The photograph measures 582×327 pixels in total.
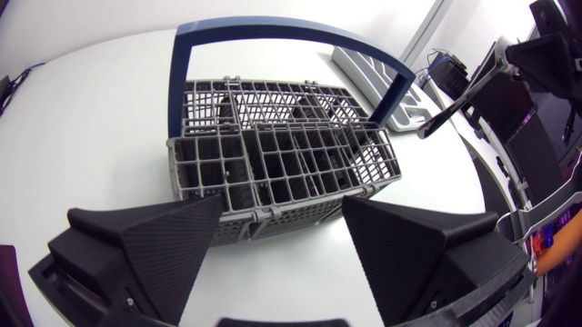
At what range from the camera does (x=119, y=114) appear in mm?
269

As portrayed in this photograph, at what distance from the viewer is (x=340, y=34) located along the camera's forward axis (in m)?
0.112

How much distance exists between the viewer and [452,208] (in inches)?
14.68

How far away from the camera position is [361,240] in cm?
8.5

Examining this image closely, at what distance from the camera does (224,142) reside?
0.160 meters

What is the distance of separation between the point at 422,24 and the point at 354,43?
969 millimetres

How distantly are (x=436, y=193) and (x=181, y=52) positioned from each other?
53.7cm

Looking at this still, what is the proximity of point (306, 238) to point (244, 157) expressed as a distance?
160 mm

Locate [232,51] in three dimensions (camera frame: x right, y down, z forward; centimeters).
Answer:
(-12.9, -24.9, 47.7)

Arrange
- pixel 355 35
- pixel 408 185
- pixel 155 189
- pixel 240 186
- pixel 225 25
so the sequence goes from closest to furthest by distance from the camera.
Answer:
pixel 225 25 < pixel 355 35 < pixel 240 186 < pixel 155 189 < pixel 408 185

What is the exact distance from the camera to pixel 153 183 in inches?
9.04

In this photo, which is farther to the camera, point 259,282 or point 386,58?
point 259,282

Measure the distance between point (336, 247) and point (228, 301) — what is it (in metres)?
0.156

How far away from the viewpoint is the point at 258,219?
13.0 centimetres

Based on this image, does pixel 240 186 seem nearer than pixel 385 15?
Yes

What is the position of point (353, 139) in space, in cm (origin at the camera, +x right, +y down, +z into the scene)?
(7.5, -0.9, 20.9)

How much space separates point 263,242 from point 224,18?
0.232 m

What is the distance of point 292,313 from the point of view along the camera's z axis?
0.600 ft

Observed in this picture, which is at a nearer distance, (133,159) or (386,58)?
(386,58)

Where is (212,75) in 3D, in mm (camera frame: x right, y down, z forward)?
(-146, -151, 394)

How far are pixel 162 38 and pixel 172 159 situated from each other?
1.678ft

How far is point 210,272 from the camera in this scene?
0.190 metres

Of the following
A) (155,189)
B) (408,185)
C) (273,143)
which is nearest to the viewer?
(273,143)
